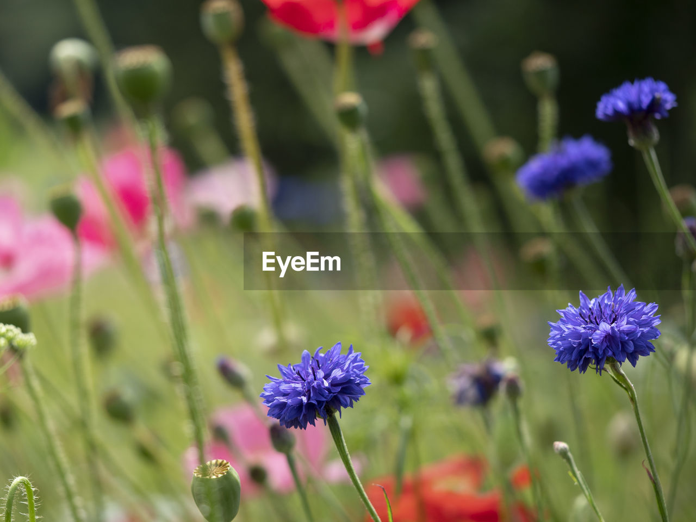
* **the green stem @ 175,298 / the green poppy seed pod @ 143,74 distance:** 79 mm
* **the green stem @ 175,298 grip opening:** 4 mm
